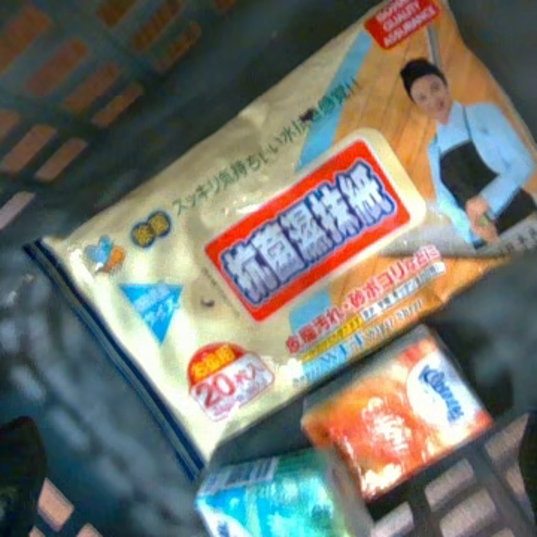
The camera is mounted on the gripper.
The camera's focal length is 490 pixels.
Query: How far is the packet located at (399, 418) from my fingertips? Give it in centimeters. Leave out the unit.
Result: 14.1
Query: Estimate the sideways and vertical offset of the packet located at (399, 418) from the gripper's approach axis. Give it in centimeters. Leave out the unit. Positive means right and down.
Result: (5.2, 8.6)
